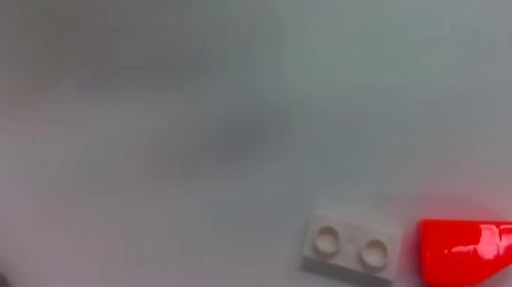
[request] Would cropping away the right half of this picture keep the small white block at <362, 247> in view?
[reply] no
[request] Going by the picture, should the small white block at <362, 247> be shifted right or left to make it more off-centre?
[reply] right
